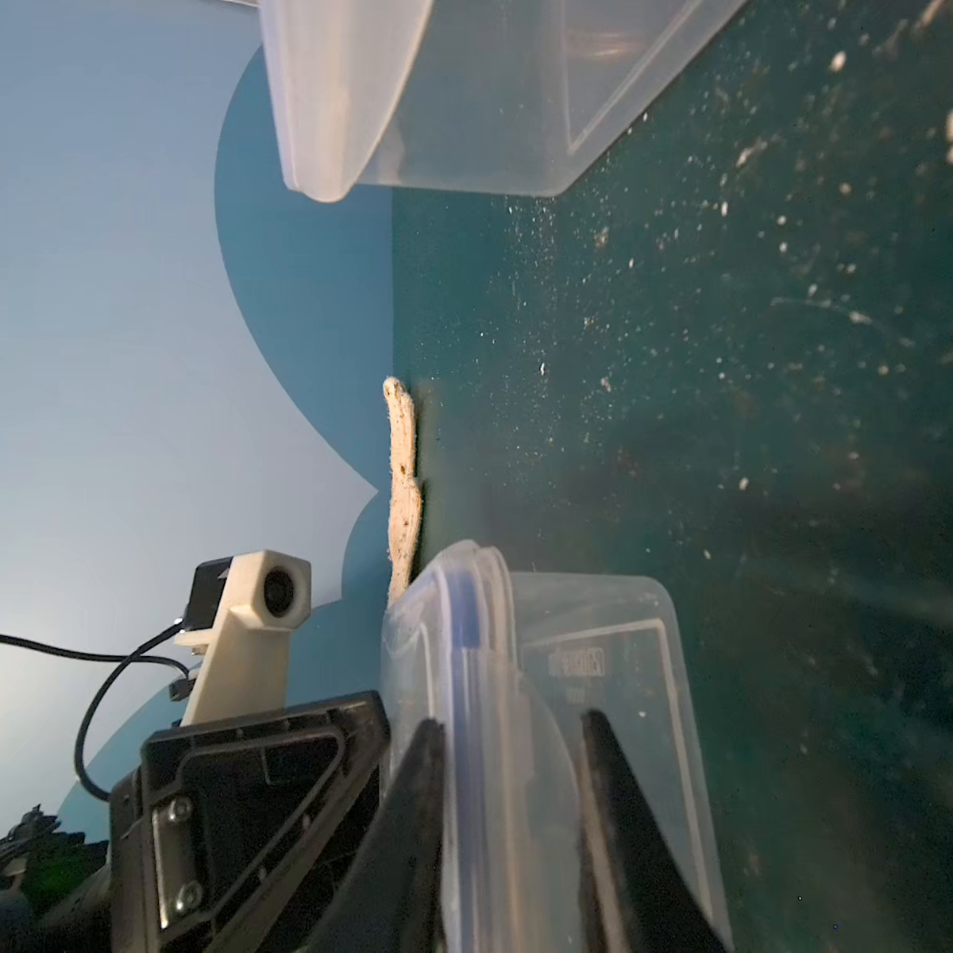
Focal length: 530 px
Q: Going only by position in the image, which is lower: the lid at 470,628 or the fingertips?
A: the fingertips
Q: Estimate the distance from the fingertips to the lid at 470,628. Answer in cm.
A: 2 cm
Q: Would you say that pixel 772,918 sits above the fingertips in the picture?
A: no
